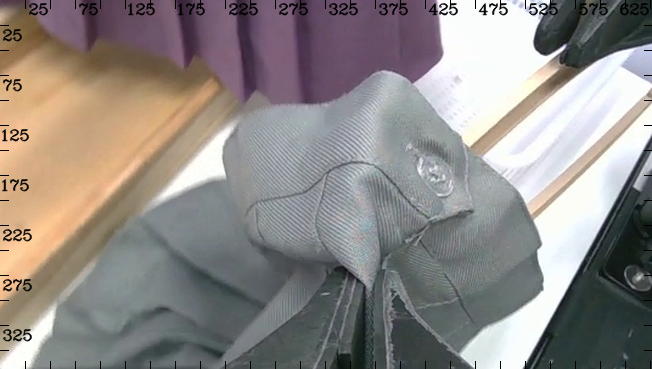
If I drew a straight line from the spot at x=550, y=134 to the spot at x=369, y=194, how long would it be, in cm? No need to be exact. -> 51 cm
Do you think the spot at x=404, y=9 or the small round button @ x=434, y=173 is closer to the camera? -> the small round button @ x=434, y=173
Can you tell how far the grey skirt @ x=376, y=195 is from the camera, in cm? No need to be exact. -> 14 cm
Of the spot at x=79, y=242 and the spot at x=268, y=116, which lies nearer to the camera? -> the spot at x=268, y=116
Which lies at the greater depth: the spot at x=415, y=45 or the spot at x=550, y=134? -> the spot at x=550, y=134
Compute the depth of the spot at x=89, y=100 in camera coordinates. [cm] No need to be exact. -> 58 cm
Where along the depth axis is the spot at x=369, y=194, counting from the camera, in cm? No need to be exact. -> 14 cm
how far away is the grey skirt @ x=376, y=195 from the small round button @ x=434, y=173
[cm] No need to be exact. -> 3 cm
